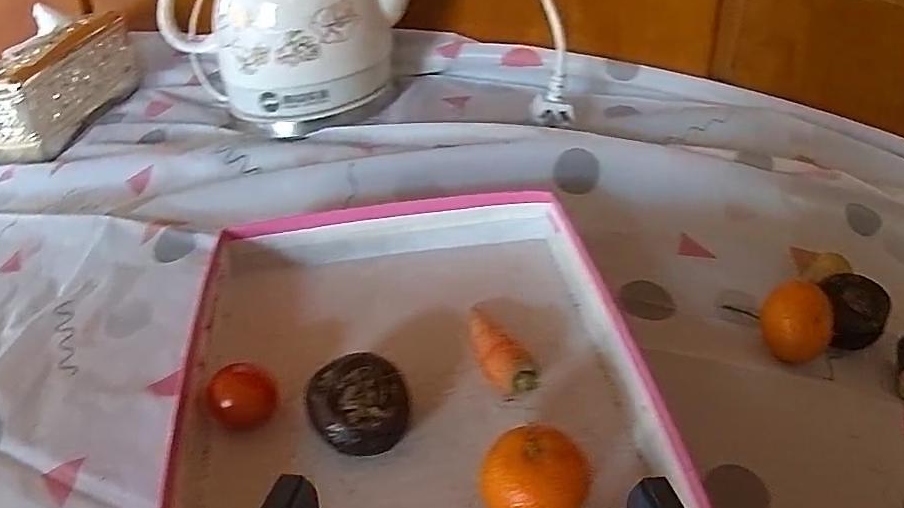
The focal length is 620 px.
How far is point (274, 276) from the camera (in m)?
0.33
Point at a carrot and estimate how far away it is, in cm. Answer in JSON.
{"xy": [505, 360], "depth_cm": 25.9}
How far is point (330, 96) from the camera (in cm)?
45.4
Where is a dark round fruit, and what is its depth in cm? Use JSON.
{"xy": [355, 401], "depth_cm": 23.7}
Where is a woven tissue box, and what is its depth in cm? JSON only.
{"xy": [50, 85], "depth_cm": 45.1}
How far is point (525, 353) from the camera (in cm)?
26.3
